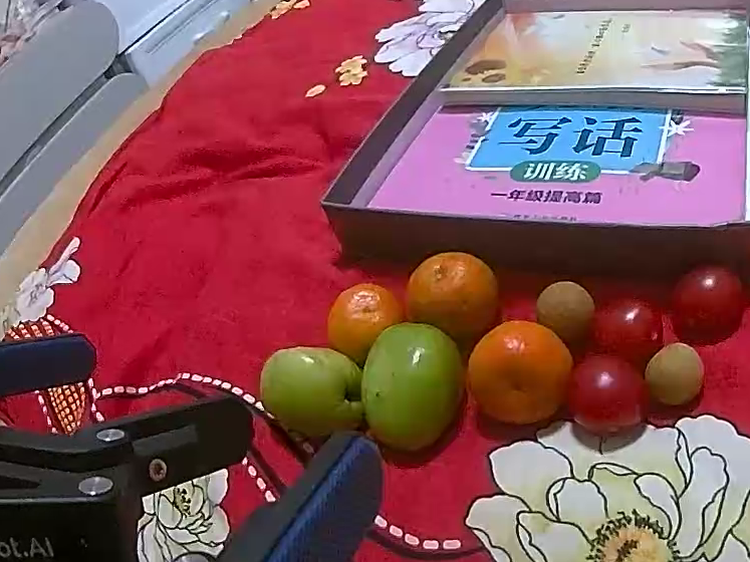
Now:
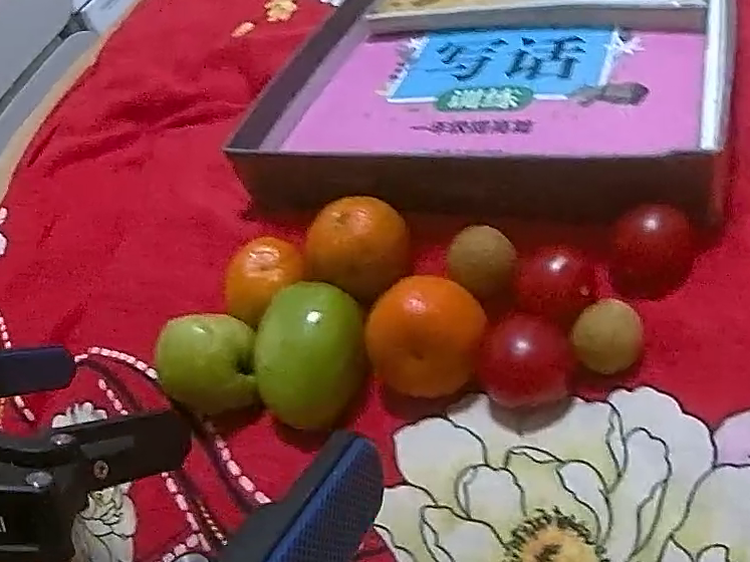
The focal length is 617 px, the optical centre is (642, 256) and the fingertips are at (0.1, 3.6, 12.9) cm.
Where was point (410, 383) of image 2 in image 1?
[509, 412]
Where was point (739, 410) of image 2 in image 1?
out of view
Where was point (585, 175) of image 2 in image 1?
[650, 240]
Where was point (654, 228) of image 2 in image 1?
[710, 286]
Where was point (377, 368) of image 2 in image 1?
[473, 399]
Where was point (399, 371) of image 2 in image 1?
[500, 401]
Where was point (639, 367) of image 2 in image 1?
[701, 399]
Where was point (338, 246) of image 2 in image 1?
[438, 294]
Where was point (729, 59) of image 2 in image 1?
out of view
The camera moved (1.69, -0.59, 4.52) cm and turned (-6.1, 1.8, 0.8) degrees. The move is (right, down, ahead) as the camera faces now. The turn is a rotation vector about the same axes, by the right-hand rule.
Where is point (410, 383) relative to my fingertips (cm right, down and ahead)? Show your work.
In image 1: (509, 412)
Lens distortion: too large to triangulate
Depth ~ 18.9 cm
Right of the camera ~ -7.6 cm
Down from the camera ~ 4.2 cm
From the fingertips = (right, down, depth) - fingertips = (-7.6, 4.2, 18.9) - (0.1, 3.6, 12.9) = (-7.7, 0.6, 6.0) cm
Would the fingertips close on that exact spot? no
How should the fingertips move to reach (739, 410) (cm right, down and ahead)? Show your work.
In image 1: out of view, so can't triangulate
Depth ~ 18.1 cm
Right of the camera ~ 2.9 cm
Down from the camera ~ 4.7 cm
From the fingertips = (right, down, depth) - fingertips = (2.9, 4.7, 18.1) - (0.1, 3.6, 12.9) = (2.8, 1.1, 5.2) cm
Would the fingertips close on that exact spot? no
